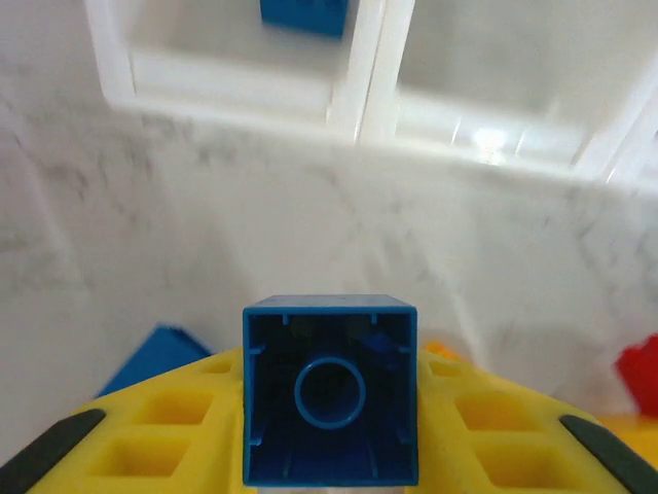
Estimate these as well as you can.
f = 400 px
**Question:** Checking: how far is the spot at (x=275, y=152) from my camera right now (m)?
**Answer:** approximately 0.219 m

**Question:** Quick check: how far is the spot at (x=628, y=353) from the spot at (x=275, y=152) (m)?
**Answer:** approximately 0.211 m

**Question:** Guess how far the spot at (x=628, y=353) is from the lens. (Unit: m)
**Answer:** approximately 0.203 m

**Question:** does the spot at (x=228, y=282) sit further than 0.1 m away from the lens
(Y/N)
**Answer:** Y

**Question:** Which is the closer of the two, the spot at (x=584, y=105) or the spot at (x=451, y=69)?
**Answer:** the spot at (x=584, y=105)

